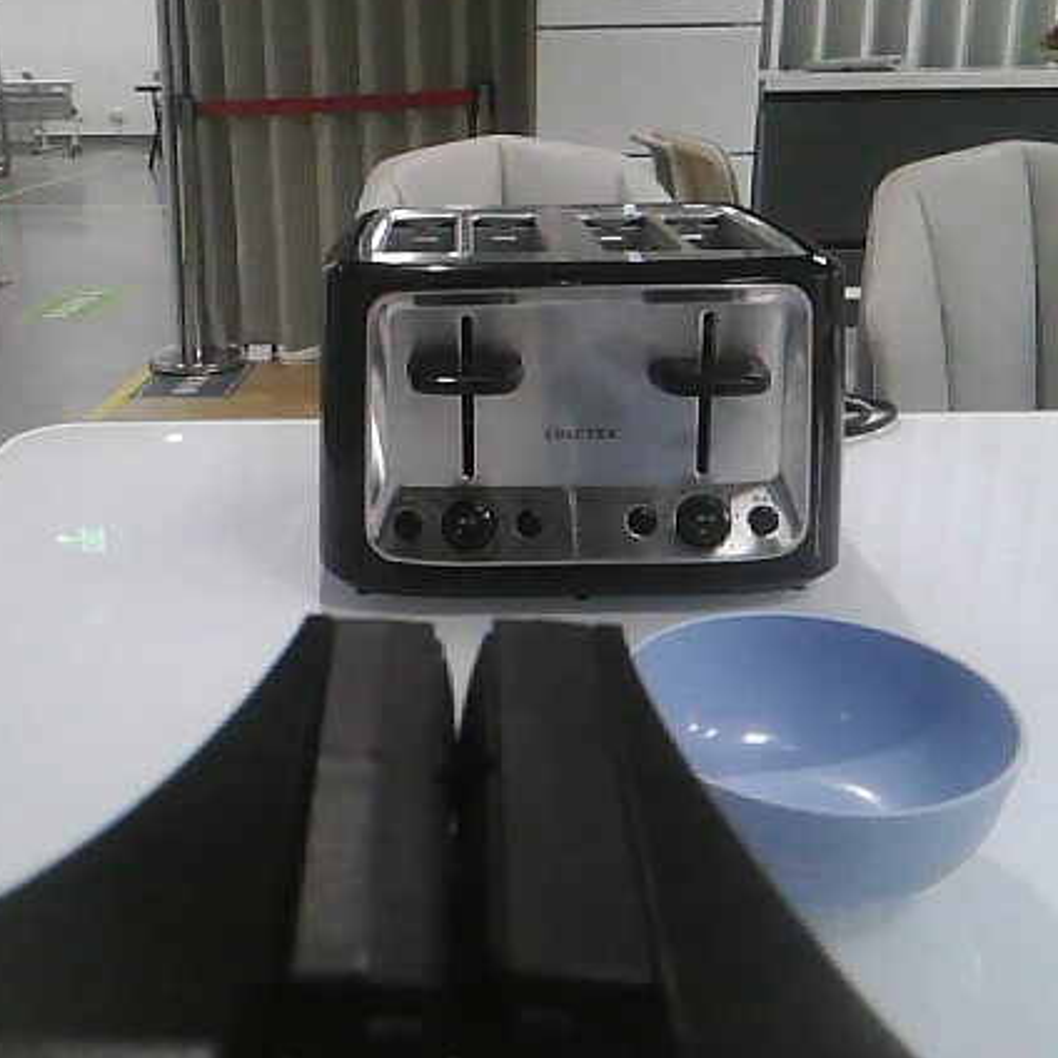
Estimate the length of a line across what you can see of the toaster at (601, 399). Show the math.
Actual size ≈ 25.2 cm
Edges: (323, 399), (842, 399)
Size in pixels = 842 − 323 = 519 px
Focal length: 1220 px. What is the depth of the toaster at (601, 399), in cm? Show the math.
Depth = focal length × actual size ÷ size in pixels = 1220 × 25.2 ÷ 519 = 59.2 cm
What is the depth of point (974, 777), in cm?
41.1
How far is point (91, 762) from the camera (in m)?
0.492
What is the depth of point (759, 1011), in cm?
6.8
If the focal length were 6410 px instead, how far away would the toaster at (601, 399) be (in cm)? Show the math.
Depth = focal length × actual size ÷ size in pixels = 6410 × 25.2 ÷ 519 = 311.2 cm
